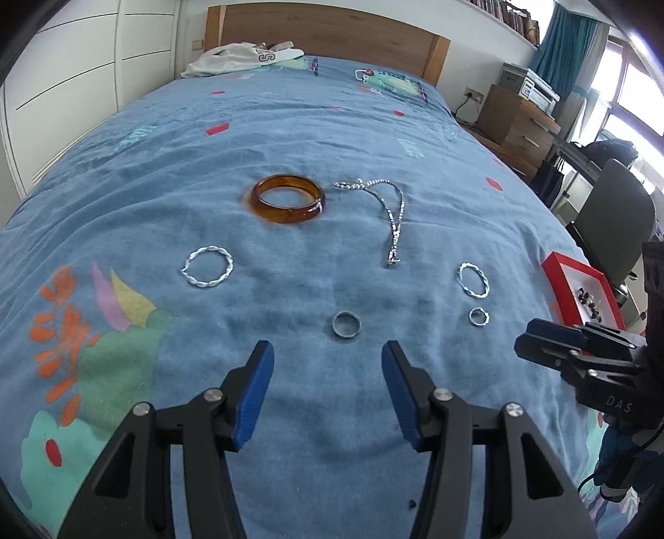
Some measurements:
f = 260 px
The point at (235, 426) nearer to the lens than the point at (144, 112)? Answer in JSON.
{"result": true}
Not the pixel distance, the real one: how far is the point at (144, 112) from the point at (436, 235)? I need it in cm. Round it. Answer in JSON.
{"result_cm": 73}
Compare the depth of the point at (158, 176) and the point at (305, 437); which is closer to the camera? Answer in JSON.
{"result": "point at (305, 437)"}
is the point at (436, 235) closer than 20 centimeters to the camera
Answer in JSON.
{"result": false}
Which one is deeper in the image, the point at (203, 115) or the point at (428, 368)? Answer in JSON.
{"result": "point at (203, 115)"}
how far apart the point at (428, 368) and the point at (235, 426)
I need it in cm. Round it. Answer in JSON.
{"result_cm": 14}
